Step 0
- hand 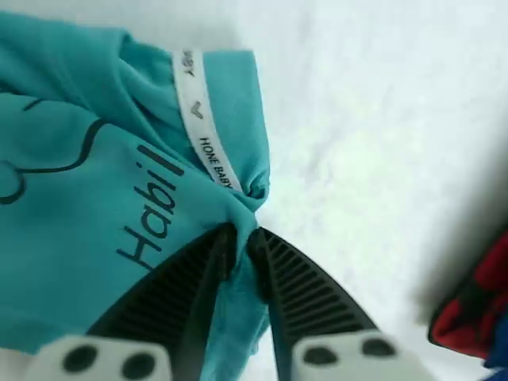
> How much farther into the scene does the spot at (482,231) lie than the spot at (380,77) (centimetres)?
3.0
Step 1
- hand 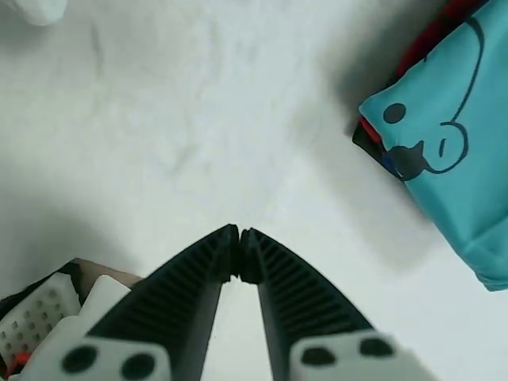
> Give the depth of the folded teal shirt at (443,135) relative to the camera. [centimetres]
19.0
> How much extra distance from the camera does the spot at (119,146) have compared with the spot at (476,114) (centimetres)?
3.6
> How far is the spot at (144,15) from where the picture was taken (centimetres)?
20.5
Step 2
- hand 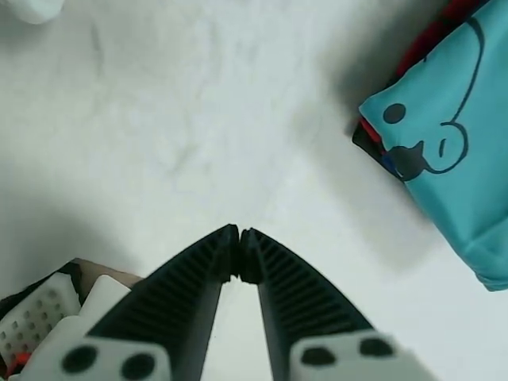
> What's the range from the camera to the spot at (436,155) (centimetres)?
19.3
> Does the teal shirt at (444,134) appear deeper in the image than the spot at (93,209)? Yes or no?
no
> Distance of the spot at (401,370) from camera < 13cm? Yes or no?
yes
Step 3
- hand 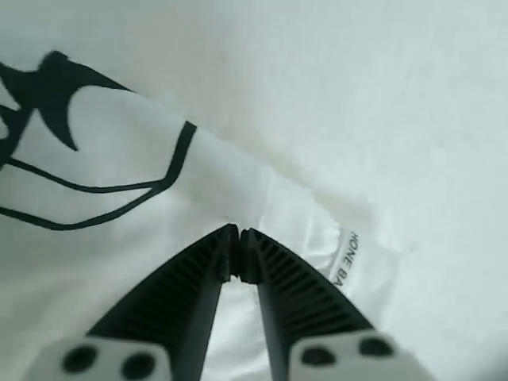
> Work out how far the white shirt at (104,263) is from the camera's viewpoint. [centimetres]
14.3
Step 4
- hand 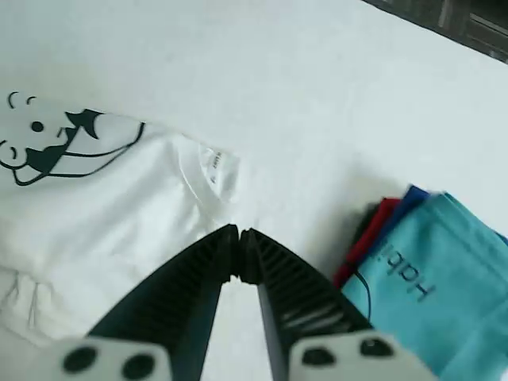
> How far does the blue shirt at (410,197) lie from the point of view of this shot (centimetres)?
29.5
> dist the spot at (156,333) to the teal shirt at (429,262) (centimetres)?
25.4
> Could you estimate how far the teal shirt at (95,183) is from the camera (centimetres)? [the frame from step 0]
13.2
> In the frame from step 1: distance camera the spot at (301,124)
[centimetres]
23.3
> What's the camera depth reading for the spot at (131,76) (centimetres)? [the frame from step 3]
13.0
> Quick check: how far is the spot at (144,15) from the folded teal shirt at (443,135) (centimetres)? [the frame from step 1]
17.8
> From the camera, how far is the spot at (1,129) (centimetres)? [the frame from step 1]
21.2
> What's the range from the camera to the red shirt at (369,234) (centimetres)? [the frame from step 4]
31.5
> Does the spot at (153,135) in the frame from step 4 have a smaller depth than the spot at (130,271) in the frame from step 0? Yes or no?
no
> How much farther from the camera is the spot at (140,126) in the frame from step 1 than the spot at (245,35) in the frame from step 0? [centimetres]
9.5
